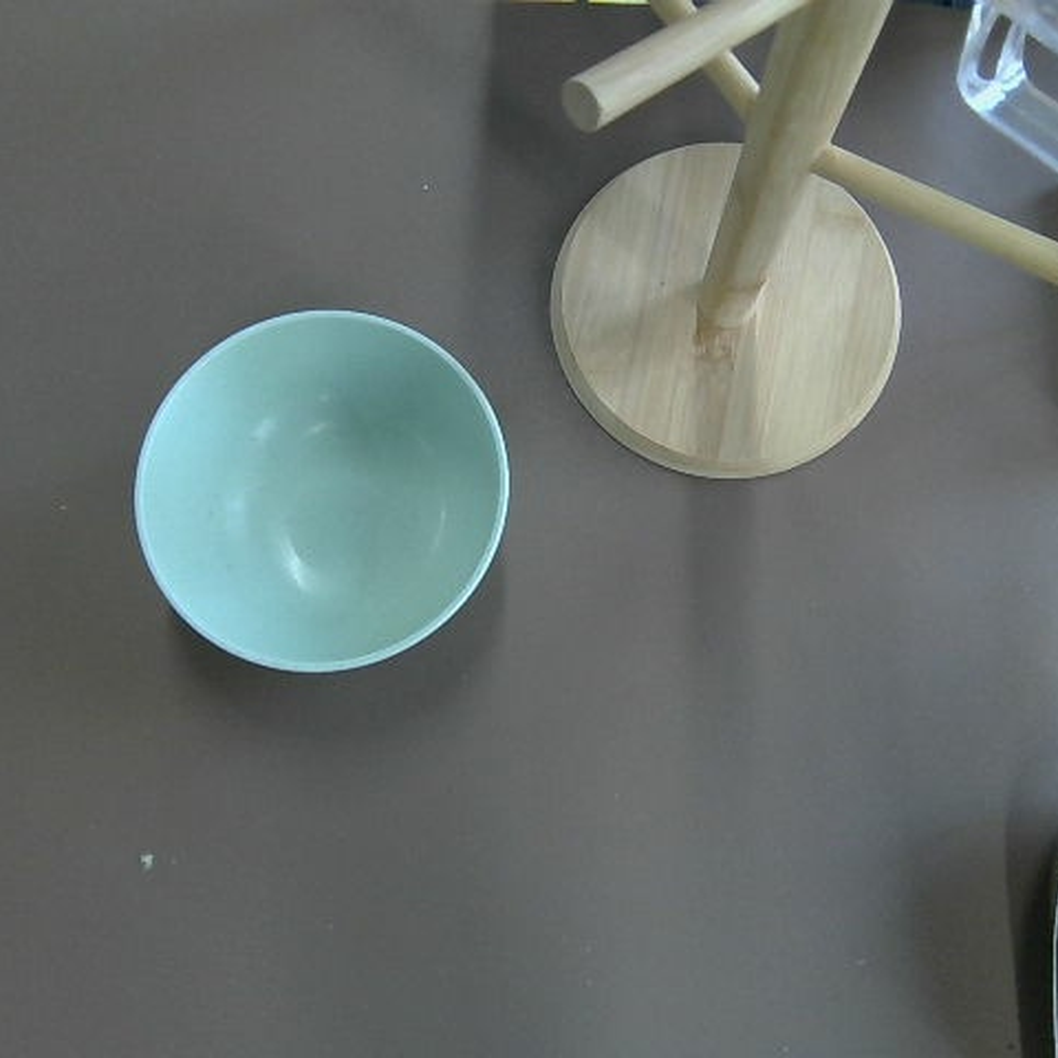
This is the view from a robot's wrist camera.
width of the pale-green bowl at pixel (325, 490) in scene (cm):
13.4
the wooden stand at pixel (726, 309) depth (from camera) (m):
0.410
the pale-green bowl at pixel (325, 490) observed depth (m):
0.416
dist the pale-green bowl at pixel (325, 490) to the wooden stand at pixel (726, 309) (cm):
17.8
